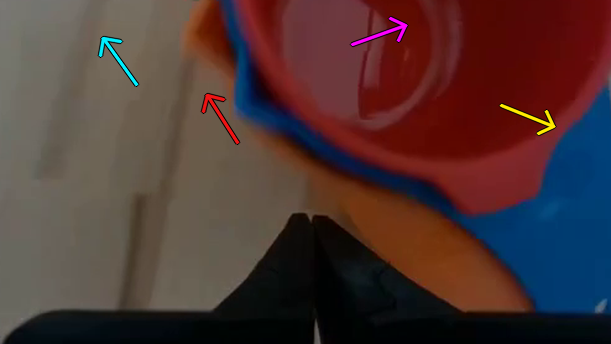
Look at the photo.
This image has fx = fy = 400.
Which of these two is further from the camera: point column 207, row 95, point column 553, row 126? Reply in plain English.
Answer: Seen from the camera, of point column 207, row 95 and point column 553, row 126 the further one is point column 207, row 95.
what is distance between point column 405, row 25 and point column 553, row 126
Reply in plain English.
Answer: Point column 405, row 25 and point column 553, row 126 sit about 53 mm from each other.
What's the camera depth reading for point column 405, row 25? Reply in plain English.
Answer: The distance between the camera and point column 405, row 25 comes out to 120 mm.
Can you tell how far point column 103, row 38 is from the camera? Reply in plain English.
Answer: The distance between the lens and point column 103, row 38 is 116 mm.
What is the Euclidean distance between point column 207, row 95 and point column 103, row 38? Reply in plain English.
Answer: Measured point to point, point column 207, row 95 and point column 103, row 38 are 35 mm apart.
